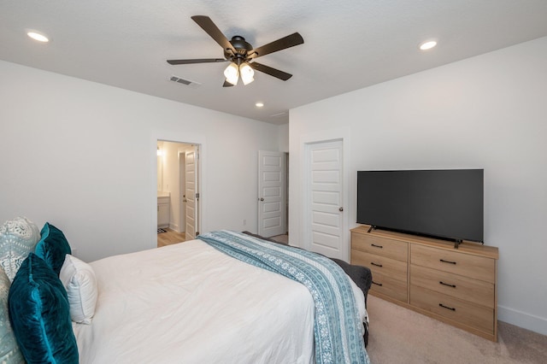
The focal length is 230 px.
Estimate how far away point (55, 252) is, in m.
1.426
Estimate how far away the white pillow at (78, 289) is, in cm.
121.3
